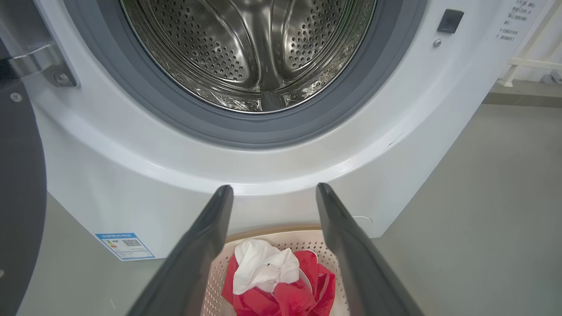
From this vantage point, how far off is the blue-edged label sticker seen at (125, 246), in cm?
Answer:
40.1 cm
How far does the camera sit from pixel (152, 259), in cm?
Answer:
43.9 cm
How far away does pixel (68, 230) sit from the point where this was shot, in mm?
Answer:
444 mm
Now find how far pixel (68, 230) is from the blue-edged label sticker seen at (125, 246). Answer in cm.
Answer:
17.3 cm
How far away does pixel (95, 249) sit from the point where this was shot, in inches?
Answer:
16.9 in
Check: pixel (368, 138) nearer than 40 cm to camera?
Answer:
Yes
